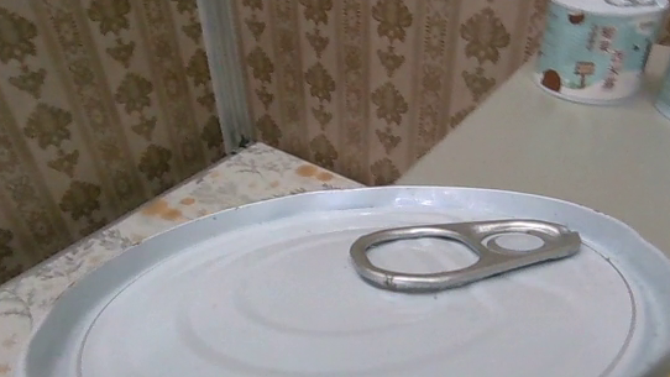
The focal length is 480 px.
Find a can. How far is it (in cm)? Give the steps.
Pixel: (602, 25)
Edges: (544, 32), (649, 51)
Size in pixels = √((649 - 544)² + (51 - 32)²) = 107 px
True size ≈ 6.8 cm
Distance from the camera = focal length · true size / size in pixels = 480 · 6.8 / 107 = 30.5 cm
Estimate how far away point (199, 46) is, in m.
0.877
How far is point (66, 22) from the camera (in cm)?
68.0
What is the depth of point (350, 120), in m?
0.829
